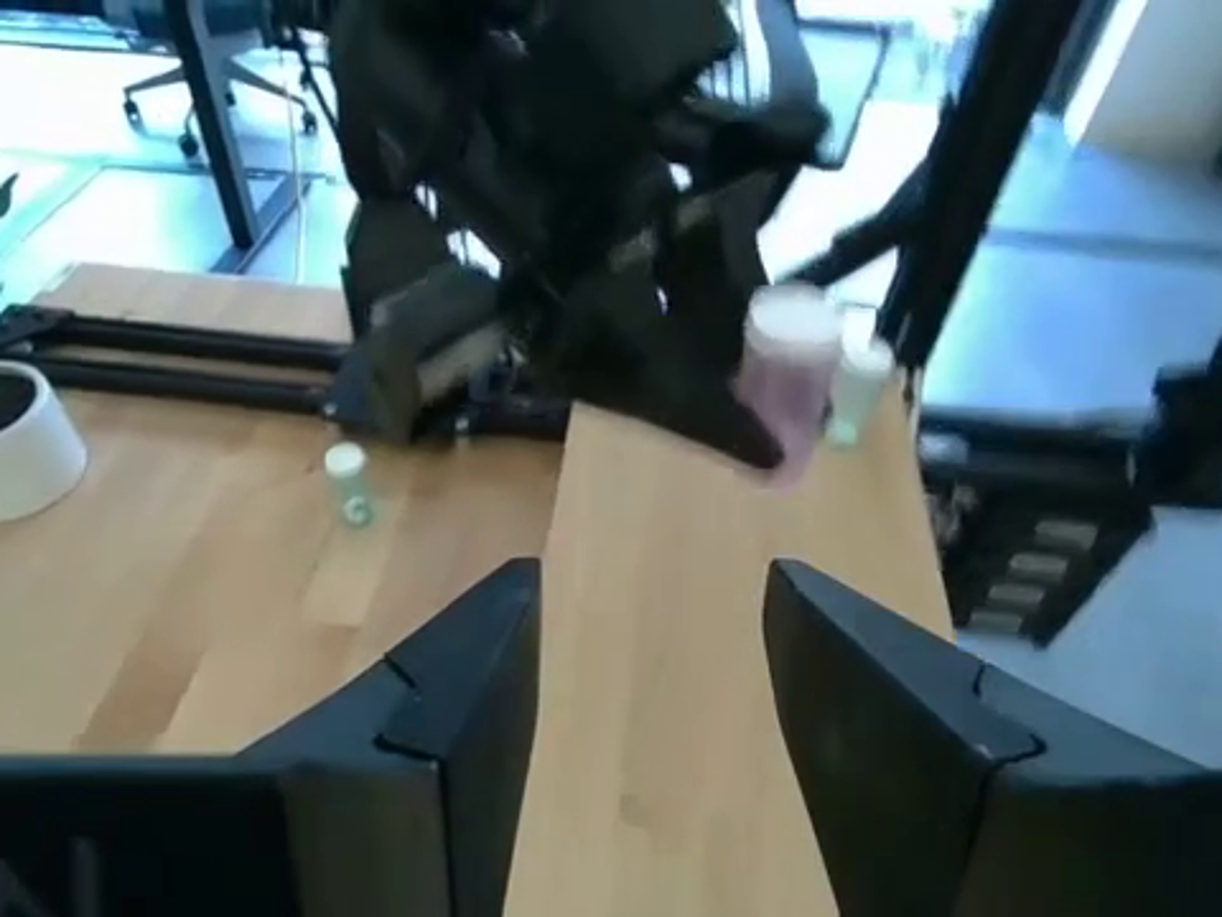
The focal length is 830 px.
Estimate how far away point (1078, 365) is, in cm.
209.0
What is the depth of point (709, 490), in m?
0.445
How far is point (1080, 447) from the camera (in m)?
0.663
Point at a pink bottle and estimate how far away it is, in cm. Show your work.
Pixel: (793, 329)
Edges: (740, 375), (828, 390)
Size in pixels = sqrt((828 - 740)^2 + (390 - 375)^2) = 89 px
True size: about 2.5 cm
Depth = focal length * true size / size in pixels = 830 * 2.5 / 89 = 23.3 cm
